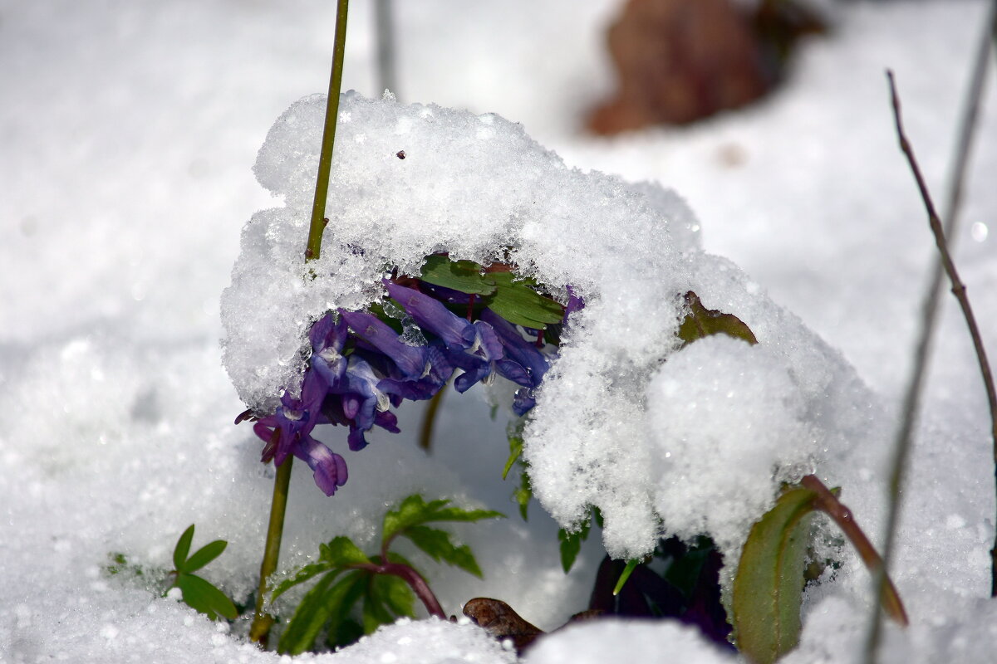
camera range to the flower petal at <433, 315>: 24 cm
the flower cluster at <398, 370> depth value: 24 cm
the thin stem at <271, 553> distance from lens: 25 cm
